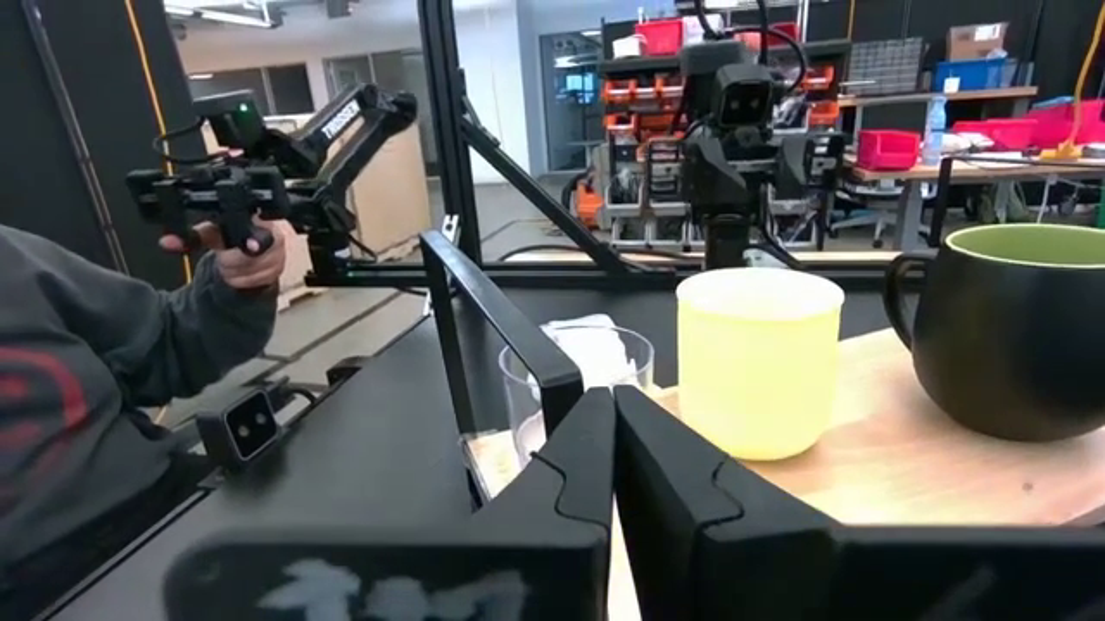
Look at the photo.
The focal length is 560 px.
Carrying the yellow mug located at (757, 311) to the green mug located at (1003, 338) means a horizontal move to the right in the frame.
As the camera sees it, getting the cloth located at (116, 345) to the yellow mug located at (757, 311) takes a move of 59 cm right, 4 cm up and 32 cm back.
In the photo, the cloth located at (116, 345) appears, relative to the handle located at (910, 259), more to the left.
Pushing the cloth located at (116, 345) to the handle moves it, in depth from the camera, closer
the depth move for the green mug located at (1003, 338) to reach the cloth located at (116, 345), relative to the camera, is farther
